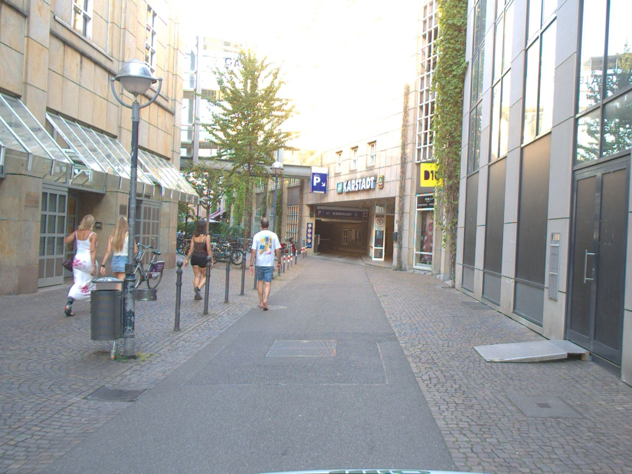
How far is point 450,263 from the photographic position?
2236 cm

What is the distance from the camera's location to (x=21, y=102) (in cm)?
1323

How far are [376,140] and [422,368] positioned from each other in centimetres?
2583

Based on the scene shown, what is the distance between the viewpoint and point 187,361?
803cm

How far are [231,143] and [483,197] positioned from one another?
1524 centimetres

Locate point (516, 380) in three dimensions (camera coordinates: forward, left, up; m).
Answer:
(6.89, -2.19, -1.49)

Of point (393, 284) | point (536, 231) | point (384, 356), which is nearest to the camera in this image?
point (384, 356)

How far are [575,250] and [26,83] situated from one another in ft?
36.2

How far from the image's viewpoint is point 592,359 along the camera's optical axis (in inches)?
308

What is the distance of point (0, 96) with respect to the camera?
40.5 ft

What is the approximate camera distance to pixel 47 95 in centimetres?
1404

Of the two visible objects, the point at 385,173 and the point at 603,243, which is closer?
the point at 603,243

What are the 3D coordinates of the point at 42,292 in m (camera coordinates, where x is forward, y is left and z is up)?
(14.21, 5.94, -1.16)

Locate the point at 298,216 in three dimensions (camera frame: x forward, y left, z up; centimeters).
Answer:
(4554, 122, 140)

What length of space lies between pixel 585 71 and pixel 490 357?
13.1ft

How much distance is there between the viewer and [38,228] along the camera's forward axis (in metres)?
14.0

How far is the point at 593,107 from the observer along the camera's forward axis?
8.22m

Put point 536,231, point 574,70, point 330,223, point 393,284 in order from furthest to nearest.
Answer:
point 330,223, point 393,284, point 536,231, point 574,70

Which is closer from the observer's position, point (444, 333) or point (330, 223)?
point (444, 333)

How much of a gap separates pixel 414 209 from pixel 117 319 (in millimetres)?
21494

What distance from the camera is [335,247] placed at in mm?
51563

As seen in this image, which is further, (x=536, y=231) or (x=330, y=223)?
(x=330, y=223)

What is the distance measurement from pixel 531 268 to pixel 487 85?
6.09m
